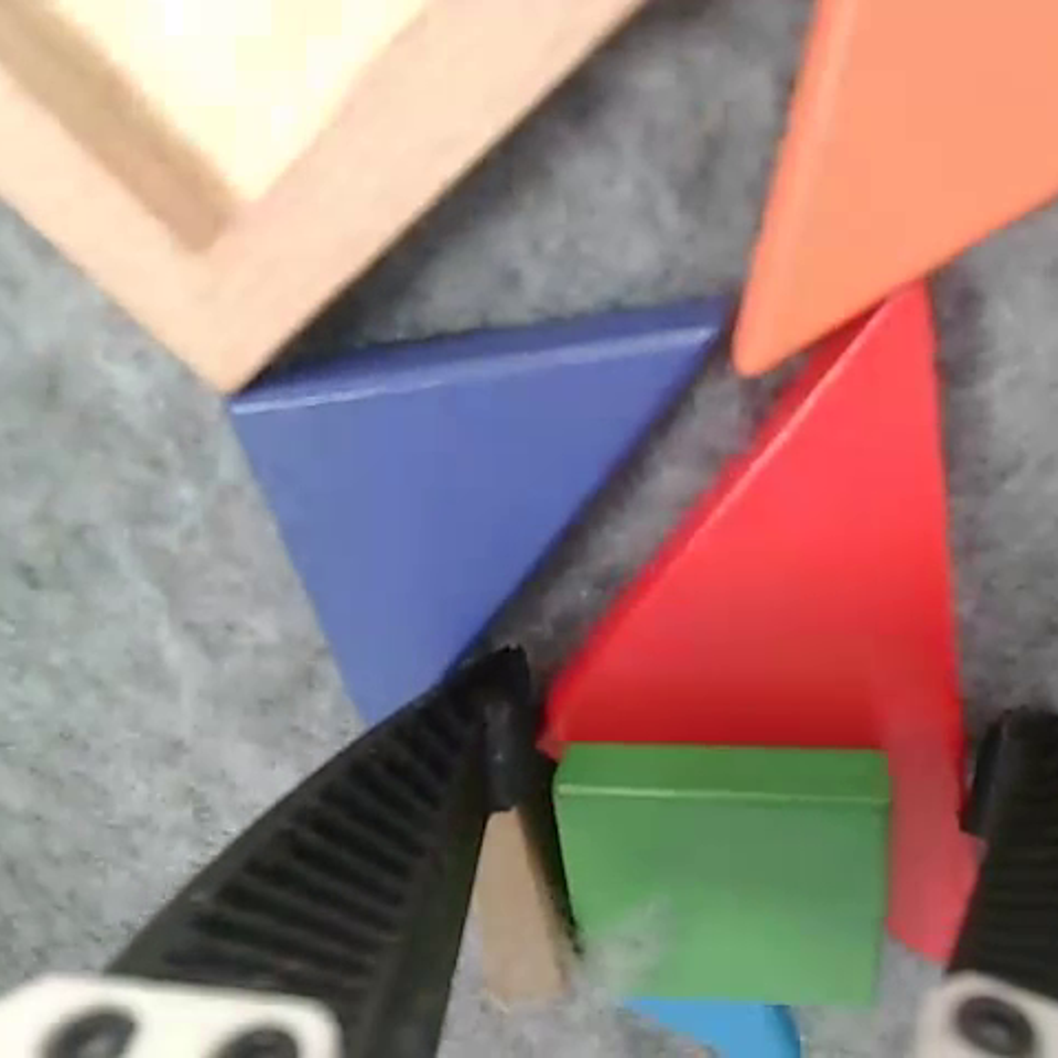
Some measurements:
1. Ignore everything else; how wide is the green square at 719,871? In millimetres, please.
Around 37 mm, I'd say.
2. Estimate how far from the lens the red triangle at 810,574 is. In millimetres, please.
That's 102 mm.
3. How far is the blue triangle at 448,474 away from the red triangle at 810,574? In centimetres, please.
Roughly 4 cm.
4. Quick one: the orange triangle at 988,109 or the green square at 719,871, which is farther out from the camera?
I'd go with the green square.
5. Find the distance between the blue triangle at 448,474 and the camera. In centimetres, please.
Roughly 10 cm from the viewpoint.
